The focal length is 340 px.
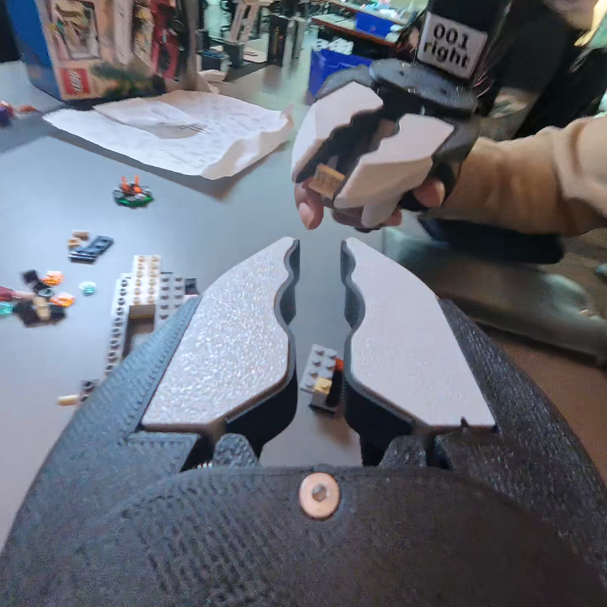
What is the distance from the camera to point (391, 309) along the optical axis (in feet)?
0.297

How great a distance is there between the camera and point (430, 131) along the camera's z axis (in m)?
0.166

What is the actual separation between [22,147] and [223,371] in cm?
40.7

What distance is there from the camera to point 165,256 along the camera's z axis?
26.9 centimetres

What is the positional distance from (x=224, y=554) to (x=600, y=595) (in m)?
0.047

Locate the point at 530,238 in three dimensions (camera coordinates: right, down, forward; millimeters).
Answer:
(266, -78, 371)

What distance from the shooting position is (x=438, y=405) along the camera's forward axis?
69 millimetres

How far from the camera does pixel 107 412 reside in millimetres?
70

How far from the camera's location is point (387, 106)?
0.194m

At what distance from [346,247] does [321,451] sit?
12.2 cm

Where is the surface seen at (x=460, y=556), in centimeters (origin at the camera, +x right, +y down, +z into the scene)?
(2.1, 3.2, 4.7)

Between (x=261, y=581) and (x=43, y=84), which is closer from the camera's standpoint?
(x=261, y=581)

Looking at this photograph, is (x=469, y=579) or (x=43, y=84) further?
(x=43, y=84)

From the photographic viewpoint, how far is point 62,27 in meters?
0.377

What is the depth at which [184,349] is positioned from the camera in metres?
0.082

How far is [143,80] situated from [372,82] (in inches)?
17.75

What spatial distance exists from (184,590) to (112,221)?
0.299m

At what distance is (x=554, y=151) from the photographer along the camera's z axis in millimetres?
322

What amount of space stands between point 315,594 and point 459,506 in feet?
0.075

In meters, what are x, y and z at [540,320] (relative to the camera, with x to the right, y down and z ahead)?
(0.203, 0.012, 0.280)
